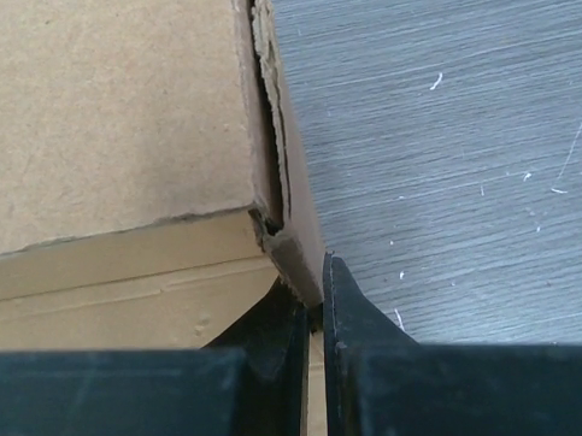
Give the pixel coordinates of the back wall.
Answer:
(98,95)

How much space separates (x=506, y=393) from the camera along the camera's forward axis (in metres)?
0.03

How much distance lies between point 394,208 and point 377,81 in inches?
2.97

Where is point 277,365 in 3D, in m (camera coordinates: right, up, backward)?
(-0.002, -0.022, -0.070)

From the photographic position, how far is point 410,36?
270 millimetres

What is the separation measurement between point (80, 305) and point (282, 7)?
205 millimetres

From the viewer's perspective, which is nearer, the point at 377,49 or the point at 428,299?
the point at 428,299

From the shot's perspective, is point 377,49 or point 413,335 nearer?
point 413,335

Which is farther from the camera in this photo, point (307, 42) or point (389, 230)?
point (307, 42)

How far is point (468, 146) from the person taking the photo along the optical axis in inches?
9.93

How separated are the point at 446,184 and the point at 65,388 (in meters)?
0.24

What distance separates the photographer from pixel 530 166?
24.6cm

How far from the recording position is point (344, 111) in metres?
0.27

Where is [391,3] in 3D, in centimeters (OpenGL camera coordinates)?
(6.0, 12.9, -27.6)

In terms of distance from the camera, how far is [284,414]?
0.07m

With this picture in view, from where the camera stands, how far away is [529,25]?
263 millimetres

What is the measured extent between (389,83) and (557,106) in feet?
0.31

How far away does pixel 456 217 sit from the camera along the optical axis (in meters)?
0.24
